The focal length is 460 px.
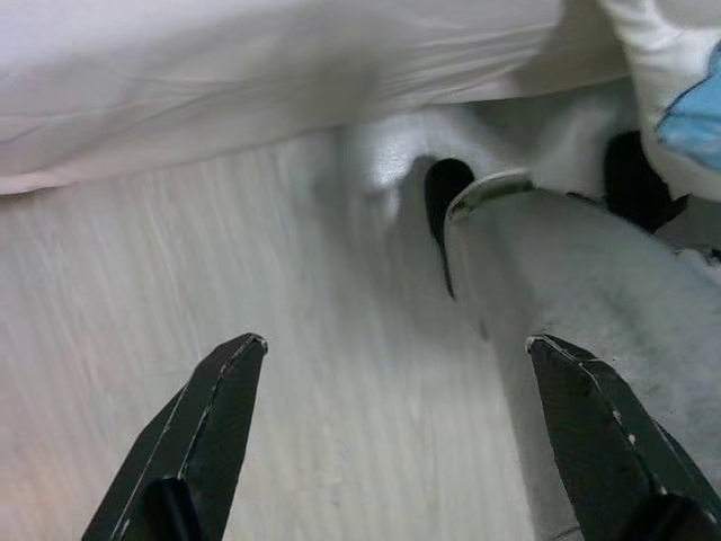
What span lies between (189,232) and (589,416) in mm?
620

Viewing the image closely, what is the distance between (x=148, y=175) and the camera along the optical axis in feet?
2.03

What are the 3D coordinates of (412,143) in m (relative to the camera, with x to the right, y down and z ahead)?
(0.062, -0.156, 0.576)

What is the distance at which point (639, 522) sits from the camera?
0.232 ft

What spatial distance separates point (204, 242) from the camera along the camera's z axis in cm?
63.4

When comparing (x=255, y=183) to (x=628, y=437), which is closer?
(x=628, y=437)

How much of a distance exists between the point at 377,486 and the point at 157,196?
0.53 meters

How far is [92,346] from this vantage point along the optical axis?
0.67 meters

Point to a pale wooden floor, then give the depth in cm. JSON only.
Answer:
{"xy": [282, 395], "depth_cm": 66.6}

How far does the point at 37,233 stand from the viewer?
2.106 feet

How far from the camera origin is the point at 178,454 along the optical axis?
2.78 inches

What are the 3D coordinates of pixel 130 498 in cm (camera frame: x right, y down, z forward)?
(-3.3, 3.2, 6.4)

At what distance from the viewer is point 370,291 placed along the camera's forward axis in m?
0.63

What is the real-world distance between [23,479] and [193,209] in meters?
0.51

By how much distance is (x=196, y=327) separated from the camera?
0.66 metres

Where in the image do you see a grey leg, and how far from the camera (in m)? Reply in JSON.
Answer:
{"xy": [586, 328], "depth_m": 0.133}

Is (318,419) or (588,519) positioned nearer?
(588,519)

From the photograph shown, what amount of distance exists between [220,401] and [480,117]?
0.56 metres
